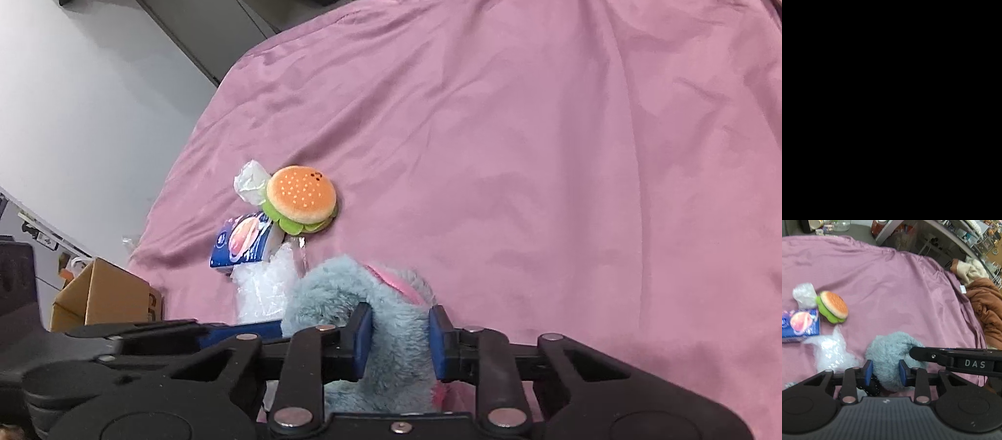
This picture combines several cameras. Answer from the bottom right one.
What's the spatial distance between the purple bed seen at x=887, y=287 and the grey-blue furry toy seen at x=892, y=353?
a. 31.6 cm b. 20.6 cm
b
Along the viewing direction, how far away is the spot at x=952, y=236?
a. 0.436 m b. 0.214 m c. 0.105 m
a
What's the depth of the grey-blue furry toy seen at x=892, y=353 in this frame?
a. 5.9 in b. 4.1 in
a
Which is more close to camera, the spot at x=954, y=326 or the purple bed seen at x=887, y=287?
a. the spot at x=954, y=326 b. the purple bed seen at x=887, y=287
b
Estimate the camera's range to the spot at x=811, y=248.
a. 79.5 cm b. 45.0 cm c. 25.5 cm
c
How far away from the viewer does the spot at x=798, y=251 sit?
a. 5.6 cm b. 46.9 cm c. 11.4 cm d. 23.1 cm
d
